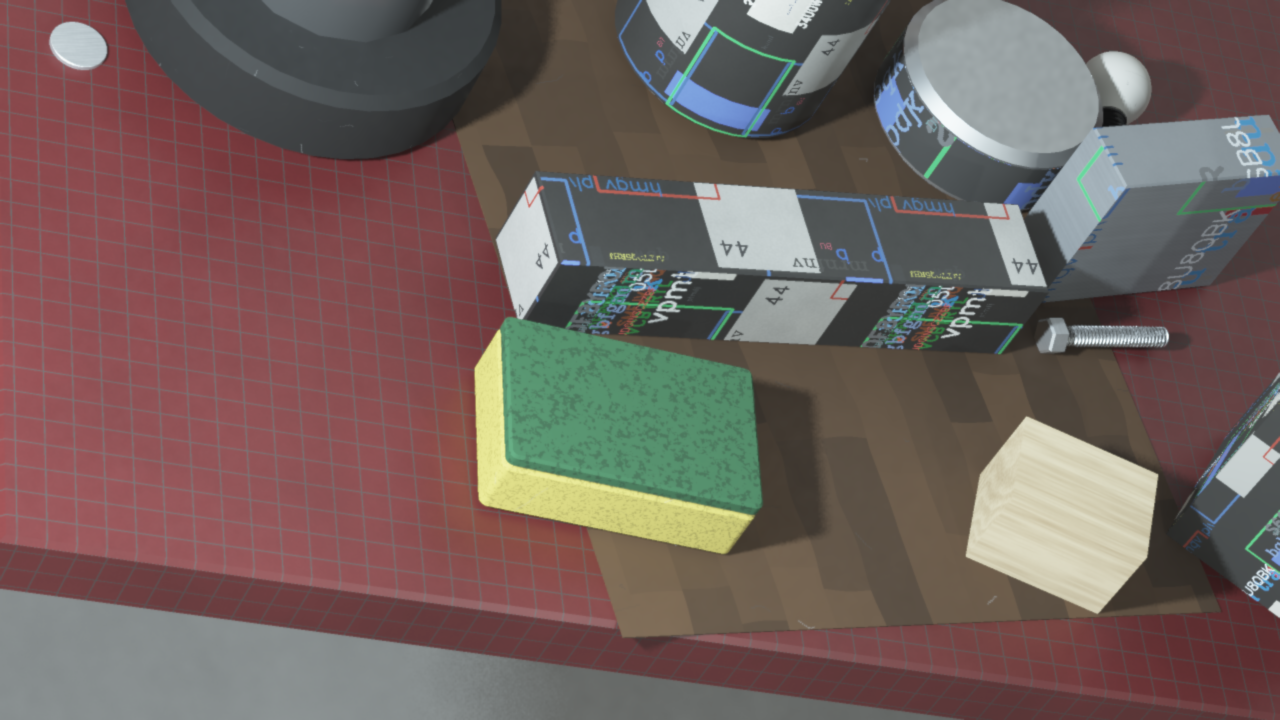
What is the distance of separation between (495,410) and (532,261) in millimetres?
69

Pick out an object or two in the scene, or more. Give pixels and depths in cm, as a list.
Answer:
- block [1062,515]: 142.4 cm
- box [1154,205]: 150.6 cm

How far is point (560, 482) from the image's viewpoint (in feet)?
4.465

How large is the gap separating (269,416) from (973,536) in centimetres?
26.1

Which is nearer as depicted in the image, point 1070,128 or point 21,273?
point 21,273

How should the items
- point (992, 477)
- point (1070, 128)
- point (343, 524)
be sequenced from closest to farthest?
point (343, 524), point (992, 477), point (1070, 128)

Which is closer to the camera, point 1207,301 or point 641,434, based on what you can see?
point 641,434

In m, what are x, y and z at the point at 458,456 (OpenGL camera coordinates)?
(-0.062, -0.033, -1.381)

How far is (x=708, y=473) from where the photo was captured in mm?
1378

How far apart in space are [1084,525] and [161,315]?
0.330m

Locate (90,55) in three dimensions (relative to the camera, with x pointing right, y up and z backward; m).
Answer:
(-0.192, 0.106, -1.420)

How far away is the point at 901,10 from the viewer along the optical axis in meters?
1.607

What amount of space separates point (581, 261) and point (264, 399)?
0.122 meters

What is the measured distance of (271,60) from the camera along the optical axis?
140.6cm

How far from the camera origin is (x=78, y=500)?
1.307 meters

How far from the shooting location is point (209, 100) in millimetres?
1420

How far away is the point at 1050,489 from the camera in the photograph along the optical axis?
56.26 inches

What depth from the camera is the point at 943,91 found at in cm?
153.4
